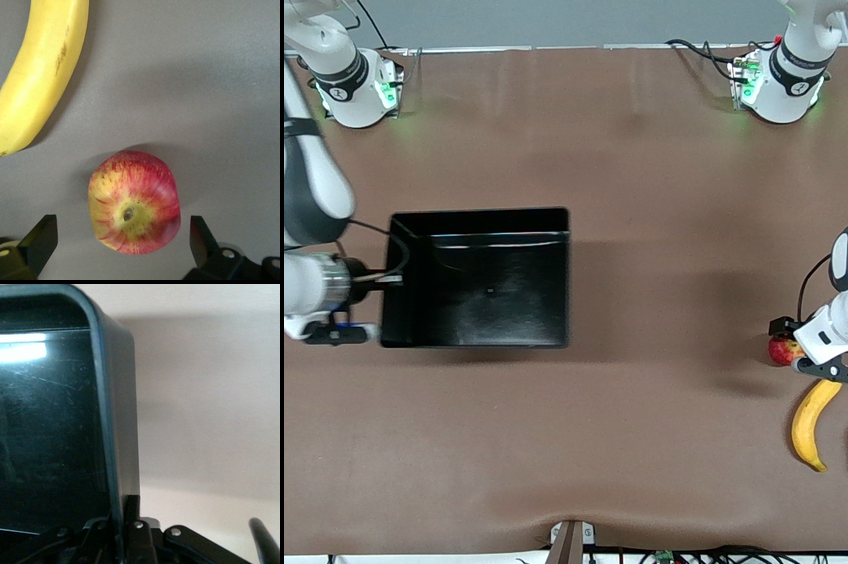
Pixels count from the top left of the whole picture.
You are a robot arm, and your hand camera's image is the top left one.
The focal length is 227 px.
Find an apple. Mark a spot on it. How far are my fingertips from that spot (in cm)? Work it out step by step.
Where the fingertips would meet: pixel (123, 227), depth ~ 16.4 cm
Apple: pixel (134, 202), depth ~ 14.8 cm
Forward = object depth - fingertip depth = 14.8 - 16.4 = -1.6 cm
Right of the fingertips ~ 0.8 cm
Down from the fingertips ~ -2.3 cm
Distance = sqrt(forward**2 + right**2 + down**2) = sqrt((-1.6)**2 + 0.8**2 + (-2.3)**2) = 2.9 cm
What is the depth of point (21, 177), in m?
0.21
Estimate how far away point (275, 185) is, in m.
0.21
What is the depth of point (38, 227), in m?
0.13
